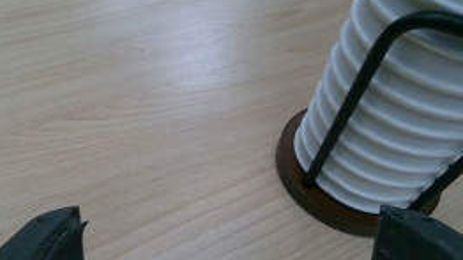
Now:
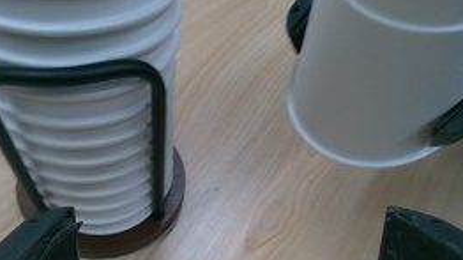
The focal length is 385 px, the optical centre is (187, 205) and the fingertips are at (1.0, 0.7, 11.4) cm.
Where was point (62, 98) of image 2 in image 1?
out of view
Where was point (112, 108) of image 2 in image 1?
out of view
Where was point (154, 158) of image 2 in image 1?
out of view
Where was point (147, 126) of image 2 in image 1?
out of view
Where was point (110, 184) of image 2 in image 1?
[410, 161]
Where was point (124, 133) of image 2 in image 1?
out of view
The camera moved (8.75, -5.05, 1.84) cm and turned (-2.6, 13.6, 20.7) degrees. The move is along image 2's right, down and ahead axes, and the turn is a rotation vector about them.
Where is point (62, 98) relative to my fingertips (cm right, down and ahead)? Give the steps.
Match in image 1: out of view, so can't triangulate
Depth by eye: about 14.1 cm
Right of the camera = (x - centre x) * depth / focal length = (62 - 187) * 14.1 / 385 = -4.6 cm
Down from the camera = (y - centre y) * depth / focal length = (98 - 205) * 14.1 / 385 = -3.9 cm
From the fingertips = (right, down, depth) - fingertips = (-4.6, -3.9, 14.1) - (1.0, 0.7, 11.4) = (-5.6, -4.6, 2.7) cm
Would the fingertips close on that exact spot? no
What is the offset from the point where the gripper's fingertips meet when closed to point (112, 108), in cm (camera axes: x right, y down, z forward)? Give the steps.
Match in image 1: out of view, so can't triangulate
Depth by eye: about 15.4 cm
Right of the camera = (x - centre x) * depth / focal length = (112 - 187) * 15.4 / 385 = -3.0 cm
Down from the camera = (y - centre y) * depth / focal length = (108 - 205) * 15.4 / 385 = -3.9 cm
From the fingertips = (right, down, depth) - fingertips = (-3.0, -3.9, 15.4) - (1.0, 0.7, 11.4) = (-4.0, -4.6, 4.0) cm
Would the fingertips close on that exact spot? no
